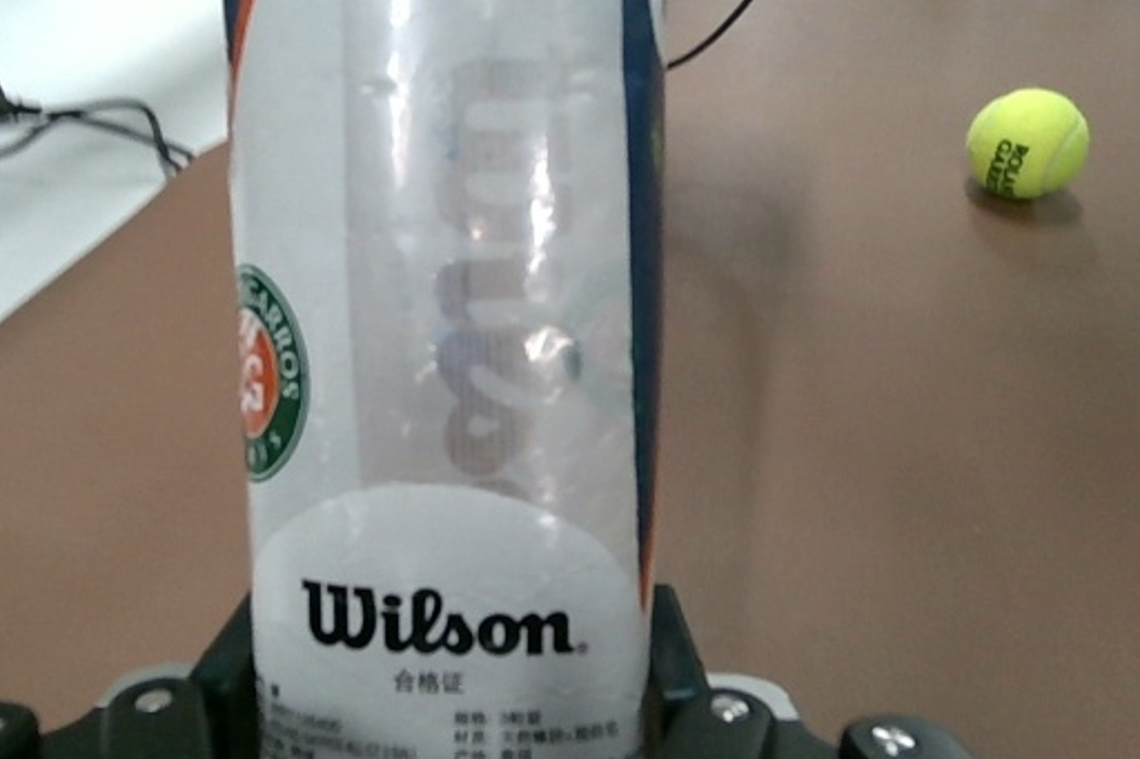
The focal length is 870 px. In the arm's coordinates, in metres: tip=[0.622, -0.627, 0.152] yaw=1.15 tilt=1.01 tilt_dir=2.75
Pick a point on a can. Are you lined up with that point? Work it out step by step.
Can: at (446, 232)
Going straight down, the gripper lands at: (464, 656)
Offset right in the picture ≈ 0.007 m (measured in the arm's xy plane; from this camera angle, the point appears left of the landing spot)
Offset up in the picture ≈ -0.006 m (measured in the arm's xy plane; from this camera angle, the point appears above the landing spot)
Picture right, in the arm's axes = (cos(yaw), sin(yaw)) = (cos(1.15), sin(1.15)) = (0.408, 0.913)
Picture up, in the arm's axes = (-sin(yaw), cos(yaw)) = (-0.913, 0.408)
Move = offset right × picture right + offset up × picture up = 0.007 × (0.408, 0.913) + (-0.006) × (-0.913, 0.408) = (0.008, 0.004) m
New position = tip + move = (0.622, -0.627) + (0.008, 0.004) = (0.630, -0.623) m
Distance to move = √(0.008² + 0.004²) = 0.009 m
Lined up (within 0.02 m)? 0.009 < 0.02, so yes
